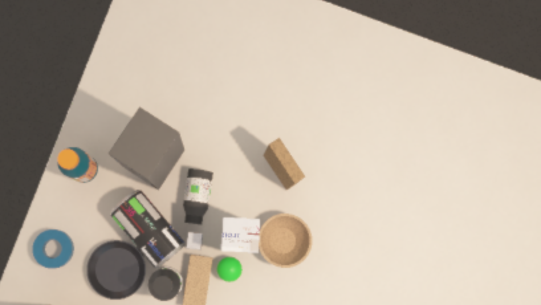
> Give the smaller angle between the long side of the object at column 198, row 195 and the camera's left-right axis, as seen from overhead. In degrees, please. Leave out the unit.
82
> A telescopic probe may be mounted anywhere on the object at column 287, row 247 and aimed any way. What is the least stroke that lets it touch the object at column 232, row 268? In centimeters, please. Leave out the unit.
4.0
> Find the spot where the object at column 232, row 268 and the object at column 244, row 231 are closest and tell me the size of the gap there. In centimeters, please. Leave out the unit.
0.9
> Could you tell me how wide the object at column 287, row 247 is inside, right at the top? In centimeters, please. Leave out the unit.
8.1
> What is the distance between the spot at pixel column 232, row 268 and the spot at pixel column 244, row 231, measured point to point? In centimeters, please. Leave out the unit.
13.5
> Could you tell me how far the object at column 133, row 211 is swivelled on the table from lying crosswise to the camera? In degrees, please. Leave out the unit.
49
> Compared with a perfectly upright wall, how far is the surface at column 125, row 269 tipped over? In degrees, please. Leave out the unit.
90
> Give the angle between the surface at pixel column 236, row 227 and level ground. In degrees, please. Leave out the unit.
0
